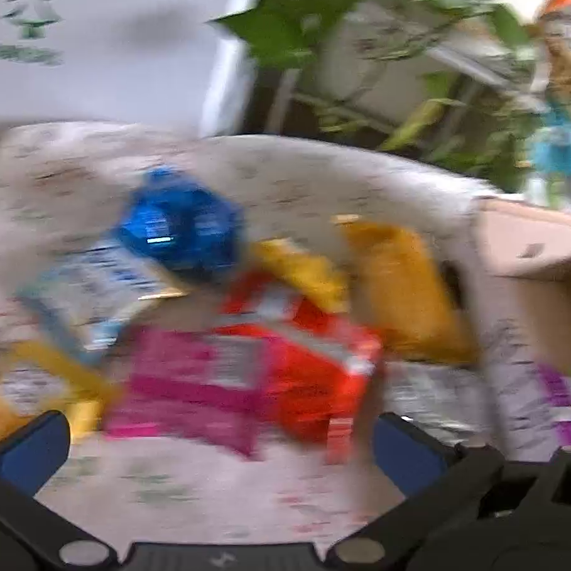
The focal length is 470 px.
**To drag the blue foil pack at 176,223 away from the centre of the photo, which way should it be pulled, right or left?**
left

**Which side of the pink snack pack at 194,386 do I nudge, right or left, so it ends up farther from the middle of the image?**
right

